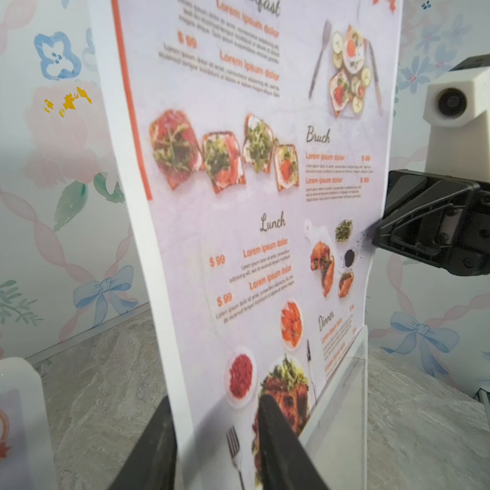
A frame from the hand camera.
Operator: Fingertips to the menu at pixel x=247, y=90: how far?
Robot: Distance is 10.8 centimeters.
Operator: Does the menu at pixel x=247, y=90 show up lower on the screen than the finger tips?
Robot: No.
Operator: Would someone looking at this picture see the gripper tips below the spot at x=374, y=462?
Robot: No.
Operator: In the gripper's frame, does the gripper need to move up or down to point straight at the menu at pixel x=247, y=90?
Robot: Go up.
